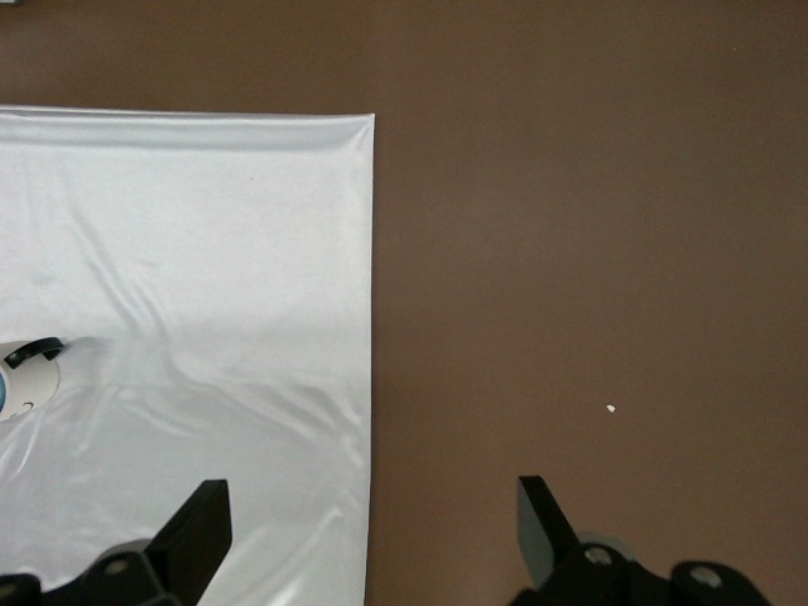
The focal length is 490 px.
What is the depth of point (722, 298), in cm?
60.3
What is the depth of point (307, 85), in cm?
58.9
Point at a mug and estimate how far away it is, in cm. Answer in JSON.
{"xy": [29, 369], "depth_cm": 56.2}
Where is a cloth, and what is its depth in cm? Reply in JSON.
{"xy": [190, 249], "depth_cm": 60.5}
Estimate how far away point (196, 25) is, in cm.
58.5
